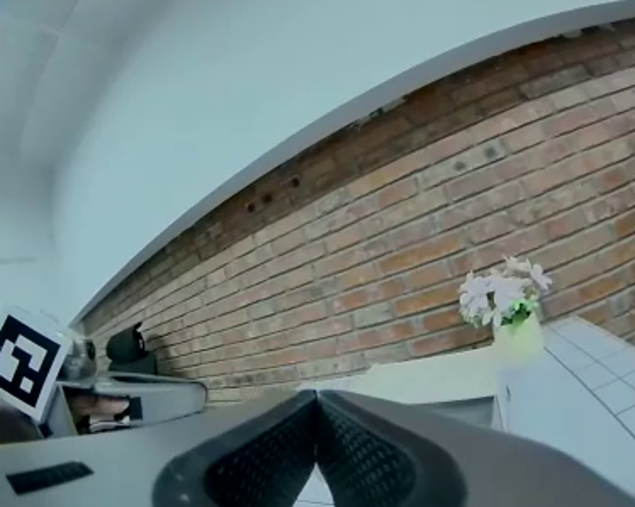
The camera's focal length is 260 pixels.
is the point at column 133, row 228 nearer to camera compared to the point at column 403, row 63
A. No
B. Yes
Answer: A
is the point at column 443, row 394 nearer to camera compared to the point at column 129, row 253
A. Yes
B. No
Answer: A
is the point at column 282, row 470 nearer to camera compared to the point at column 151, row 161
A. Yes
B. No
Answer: A
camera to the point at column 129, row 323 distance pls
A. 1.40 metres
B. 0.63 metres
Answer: A
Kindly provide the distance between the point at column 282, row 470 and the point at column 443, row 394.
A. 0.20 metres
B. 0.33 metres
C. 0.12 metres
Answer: B
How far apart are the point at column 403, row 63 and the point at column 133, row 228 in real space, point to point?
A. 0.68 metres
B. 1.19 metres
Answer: B
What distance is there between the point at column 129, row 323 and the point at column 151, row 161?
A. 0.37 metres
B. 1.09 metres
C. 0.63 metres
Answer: B
